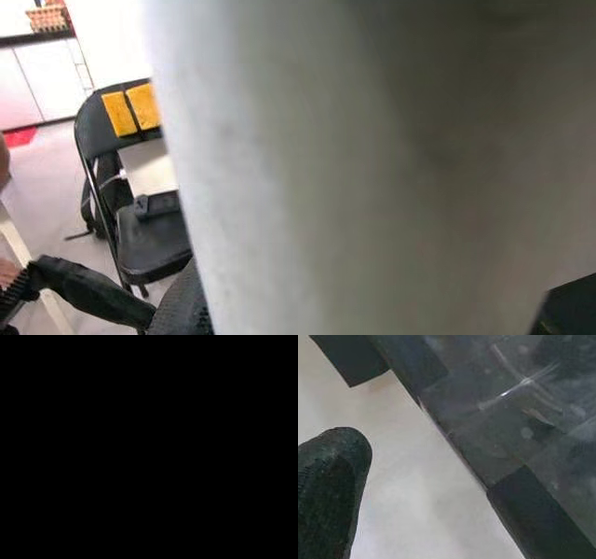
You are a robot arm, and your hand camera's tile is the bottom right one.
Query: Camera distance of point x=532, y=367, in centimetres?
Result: 20.2
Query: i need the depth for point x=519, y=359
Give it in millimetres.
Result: 208
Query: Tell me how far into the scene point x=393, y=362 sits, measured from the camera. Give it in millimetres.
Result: 239
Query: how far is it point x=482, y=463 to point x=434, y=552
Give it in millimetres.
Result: 744
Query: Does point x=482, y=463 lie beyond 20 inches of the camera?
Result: No.
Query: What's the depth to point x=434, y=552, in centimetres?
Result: 89.7
